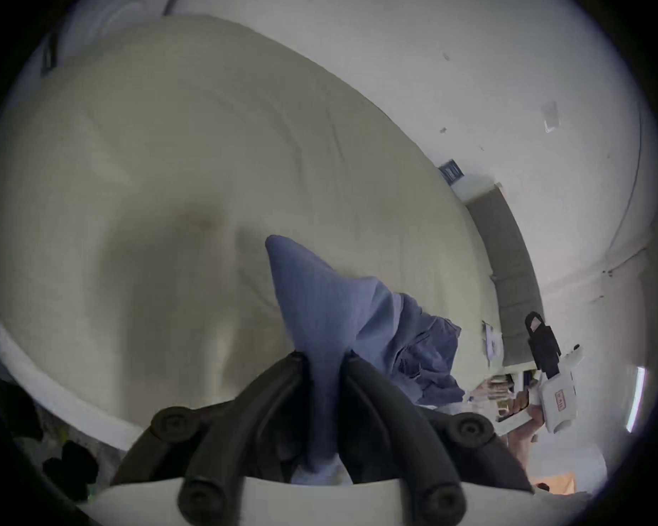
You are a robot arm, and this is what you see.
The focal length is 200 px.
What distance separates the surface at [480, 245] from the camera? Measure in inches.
Roughly 36.7 in from the viewpoint.
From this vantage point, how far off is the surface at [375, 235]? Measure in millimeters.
330 mm.
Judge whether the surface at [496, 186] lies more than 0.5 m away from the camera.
yes
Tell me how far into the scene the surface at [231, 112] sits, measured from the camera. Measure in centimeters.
Approximately 22.6 cm.
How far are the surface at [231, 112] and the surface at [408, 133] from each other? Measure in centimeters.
Roughly 112.3 cm.
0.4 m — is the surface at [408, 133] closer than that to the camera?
no
